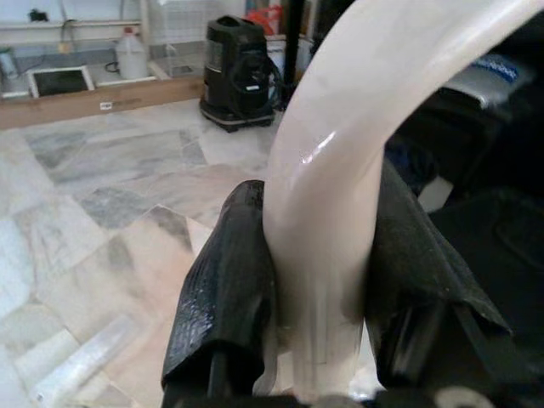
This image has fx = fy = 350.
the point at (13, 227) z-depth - 961 mm
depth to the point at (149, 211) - 1057 mm
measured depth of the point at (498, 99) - 778 mm
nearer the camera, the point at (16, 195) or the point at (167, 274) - the point at (167, 274)
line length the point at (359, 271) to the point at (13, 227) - 1170 mm
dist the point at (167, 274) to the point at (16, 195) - 587 mm
